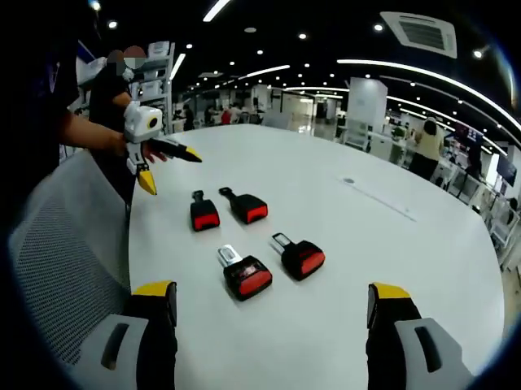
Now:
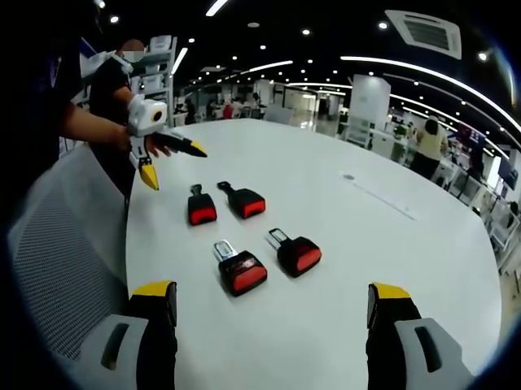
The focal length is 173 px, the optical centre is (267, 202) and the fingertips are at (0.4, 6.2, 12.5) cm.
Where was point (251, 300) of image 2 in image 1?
[257, 304]
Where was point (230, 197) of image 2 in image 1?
[232, 203]
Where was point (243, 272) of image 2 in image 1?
[248, 277]
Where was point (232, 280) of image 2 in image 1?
[237, 285]
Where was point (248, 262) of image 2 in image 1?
[253, 267]
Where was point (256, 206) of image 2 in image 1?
[259, 211]
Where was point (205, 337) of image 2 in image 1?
[211, 341]
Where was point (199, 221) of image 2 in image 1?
[202, 227]
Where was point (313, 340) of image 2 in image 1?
[318, 341]
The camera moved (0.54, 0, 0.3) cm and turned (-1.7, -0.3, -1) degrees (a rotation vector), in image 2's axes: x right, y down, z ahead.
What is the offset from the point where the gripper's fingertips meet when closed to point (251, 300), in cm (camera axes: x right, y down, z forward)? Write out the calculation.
In image 1: (257, 304)
Lens distortion: too large to triangulate
Depth by eye: about 19.0 cm
Right of the camera: about -1.9 cm
Down from the camera: about 12.2 cm
Offset = (right, down, depth) - fingertips = (-1.9, 12.2, 19.0) - (0.4, 6.2, 12.5) = (-2.3, 6.0, 6.5) cm
If I closed now, would that point be between the fingertips? no
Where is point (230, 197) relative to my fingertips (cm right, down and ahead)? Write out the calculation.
In image 1: (232, 203)
Lens distortion: small
Without the rotation = (232, 203) rotated by (1.7, 0.3, 1) degrees = (233, 197)
Parallax in x = 233 - 230 = 3 px, too small to triangulate
Depth by eye: about 33.9 cm
Right of the camera: about -7.2 cm
Down from the camera: about -0.8 cm
Offset = (right, down, depth) - fingertips = (-7.2, -0.8, 33.9) - (0.4, 6.2, 12.5) = (-7.6, -7.0, 21.4) cm
If I closed now, would that point be between the fingertips? no
